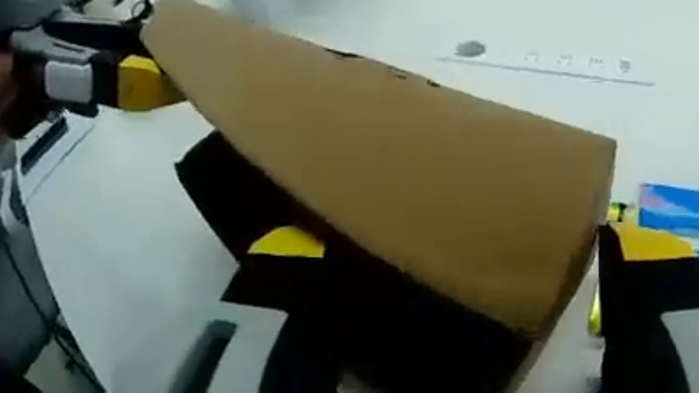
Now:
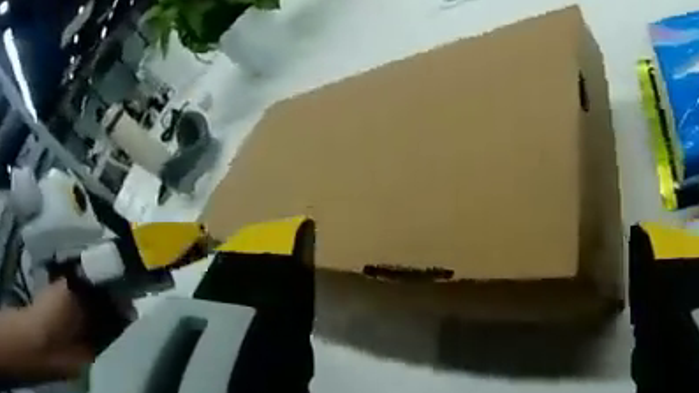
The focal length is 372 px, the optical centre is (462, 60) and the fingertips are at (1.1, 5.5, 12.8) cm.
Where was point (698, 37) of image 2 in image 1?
[676, 215]
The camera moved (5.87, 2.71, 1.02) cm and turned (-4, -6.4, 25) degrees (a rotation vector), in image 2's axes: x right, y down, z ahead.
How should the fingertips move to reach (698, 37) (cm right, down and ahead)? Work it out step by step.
In image 1: (676, 215)
Lens distortion: too large to triangulate
Estimated depth ~ 17.7 cm
Right of the camera ~ 13.1 cm
Down from the camera ~ -1.3 cm
From the fingertips = (right, down, depth) - fingertips = (13.1, -1.3, 17.7) - (1.1, 5.5, 12.8) = (12.0, -6.8, 4.9) cm
Between the fingers? no
